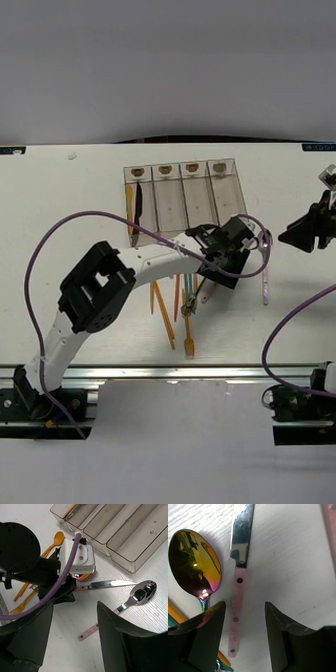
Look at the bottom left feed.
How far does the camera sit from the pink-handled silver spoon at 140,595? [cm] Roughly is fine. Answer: 29 centimeters
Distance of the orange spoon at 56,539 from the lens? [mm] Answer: 442 millimeters
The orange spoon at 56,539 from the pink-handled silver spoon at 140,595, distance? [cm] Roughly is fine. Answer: 31 centimeters
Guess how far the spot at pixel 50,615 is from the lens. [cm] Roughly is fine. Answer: 14 centimeters
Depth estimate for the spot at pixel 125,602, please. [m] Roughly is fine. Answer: 0.31 meters
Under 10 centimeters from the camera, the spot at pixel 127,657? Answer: yep
